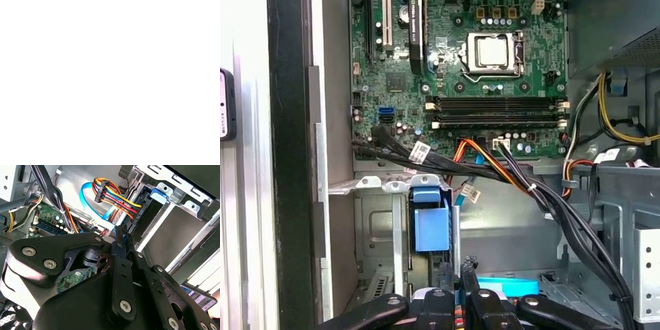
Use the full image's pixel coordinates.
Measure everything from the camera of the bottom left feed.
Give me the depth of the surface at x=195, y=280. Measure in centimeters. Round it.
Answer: Close to 39 cm.
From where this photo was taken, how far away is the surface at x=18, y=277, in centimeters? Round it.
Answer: I'd estimate 7 cm.
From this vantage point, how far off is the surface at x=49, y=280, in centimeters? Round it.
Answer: It's about 7 cm away.
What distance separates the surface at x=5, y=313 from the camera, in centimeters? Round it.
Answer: The surface at x=5, y=313 sits about 31 cm away.
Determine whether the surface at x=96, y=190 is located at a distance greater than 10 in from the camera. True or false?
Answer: false
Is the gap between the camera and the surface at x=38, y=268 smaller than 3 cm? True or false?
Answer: false
